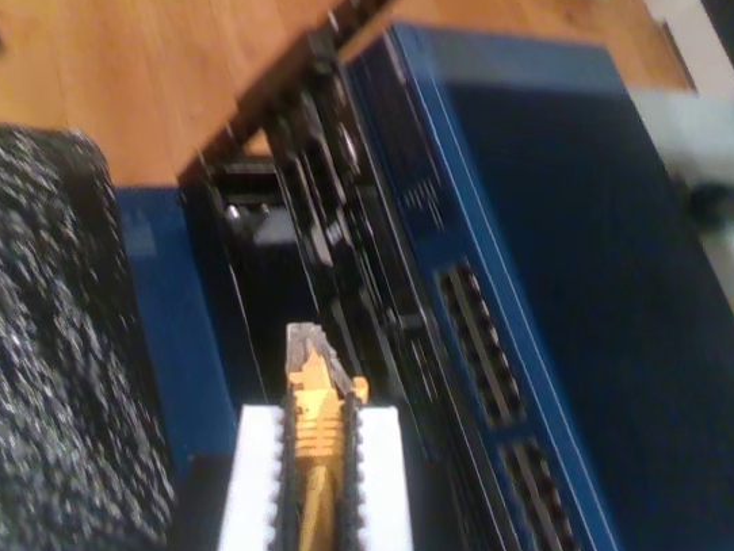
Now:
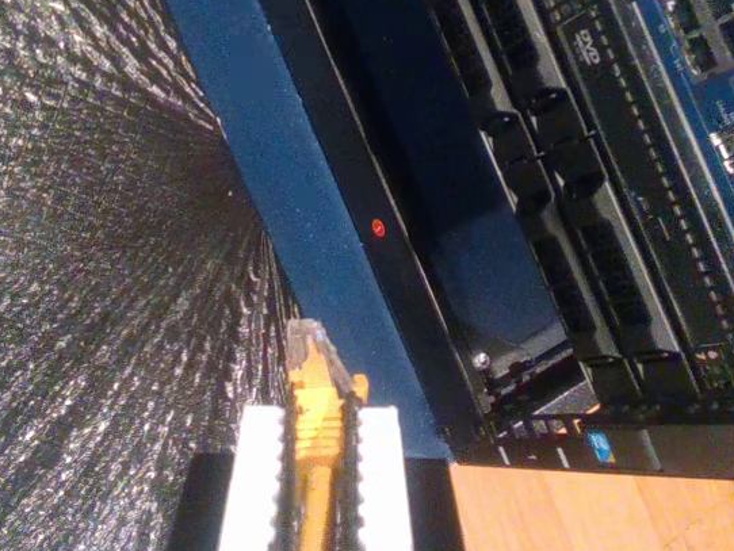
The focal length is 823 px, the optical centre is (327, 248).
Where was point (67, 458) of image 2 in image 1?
out of view
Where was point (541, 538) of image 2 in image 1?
out of view
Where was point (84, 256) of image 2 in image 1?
out of view
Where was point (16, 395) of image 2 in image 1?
out of view
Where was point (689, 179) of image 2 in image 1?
out of view
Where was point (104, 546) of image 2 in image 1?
out of view
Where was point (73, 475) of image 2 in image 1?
out of view
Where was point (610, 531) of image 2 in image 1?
out of view
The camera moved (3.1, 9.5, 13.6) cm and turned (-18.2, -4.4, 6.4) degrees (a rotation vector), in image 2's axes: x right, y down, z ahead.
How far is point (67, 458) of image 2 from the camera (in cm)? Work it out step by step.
Same point in image 1: out of view, so can't triangulate
Depth ≈ 35.1 cm
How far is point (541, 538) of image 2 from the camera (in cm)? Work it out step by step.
Same point in image 1: out of view, so can't triangulate
Depth ≈ 132.5 cm
